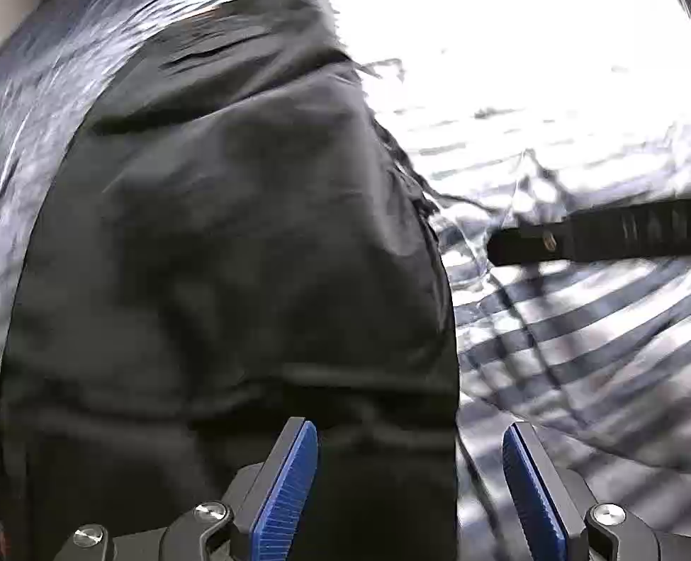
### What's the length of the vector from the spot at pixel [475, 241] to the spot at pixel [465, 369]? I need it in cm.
9.2cm.

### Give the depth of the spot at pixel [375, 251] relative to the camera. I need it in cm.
28.2cm.

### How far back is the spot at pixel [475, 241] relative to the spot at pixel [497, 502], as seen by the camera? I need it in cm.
8.6cm.

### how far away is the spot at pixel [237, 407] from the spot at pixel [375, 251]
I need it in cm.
13.0cm.

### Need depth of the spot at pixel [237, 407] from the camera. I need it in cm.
24.3cm.

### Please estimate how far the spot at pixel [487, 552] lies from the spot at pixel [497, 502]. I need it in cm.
2.8cm.

